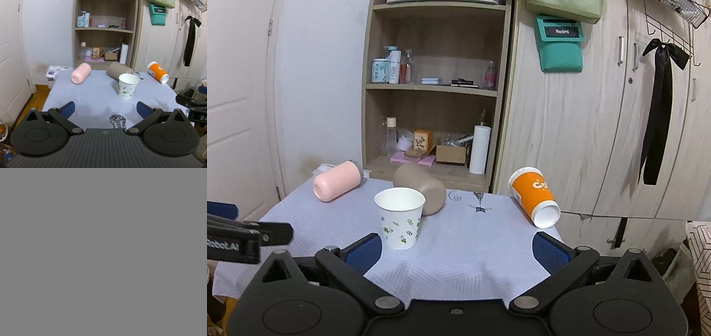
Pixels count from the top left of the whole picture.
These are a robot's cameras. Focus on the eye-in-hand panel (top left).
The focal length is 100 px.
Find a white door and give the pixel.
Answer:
[9, 64]

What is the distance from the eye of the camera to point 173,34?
1.956ft

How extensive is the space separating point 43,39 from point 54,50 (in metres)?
0.213

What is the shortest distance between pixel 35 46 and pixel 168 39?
1471 millimetres

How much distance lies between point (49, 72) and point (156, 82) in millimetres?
934

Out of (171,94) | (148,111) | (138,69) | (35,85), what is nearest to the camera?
(148,111)

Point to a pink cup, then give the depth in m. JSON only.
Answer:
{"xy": [80, 72], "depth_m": 0.388}

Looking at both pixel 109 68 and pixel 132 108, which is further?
pixel 109 68

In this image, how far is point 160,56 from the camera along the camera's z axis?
2.311ft

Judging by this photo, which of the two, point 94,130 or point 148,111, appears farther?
point 148,111

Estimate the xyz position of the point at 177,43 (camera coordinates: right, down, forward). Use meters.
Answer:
(0.652, -0.320, 0.638)

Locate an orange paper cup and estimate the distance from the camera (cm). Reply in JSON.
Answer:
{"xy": [157, 72], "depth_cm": 47.5}

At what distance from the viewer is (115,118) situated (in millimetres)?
269

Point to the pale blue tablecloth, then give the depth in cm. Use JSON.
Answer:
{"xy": [98, 95], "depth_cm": 35.3}

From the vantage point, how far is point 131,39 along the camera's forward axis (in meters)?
0.713

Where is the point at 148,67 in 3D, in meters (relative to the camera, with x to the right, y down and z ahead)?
(0.260, -0.073, 0.535)

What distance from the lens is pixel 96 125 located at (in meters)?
0.241

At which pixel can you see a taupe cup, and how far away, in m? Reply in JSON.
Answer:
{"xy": [119, 71], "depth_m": 0.417}

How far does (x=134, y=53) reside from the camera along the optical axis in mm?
717

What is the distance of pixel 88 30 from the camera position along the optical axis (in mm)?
872

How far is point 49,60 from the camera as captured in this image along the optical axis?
1.089m

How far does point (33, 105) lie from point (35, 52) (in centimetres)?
72.5
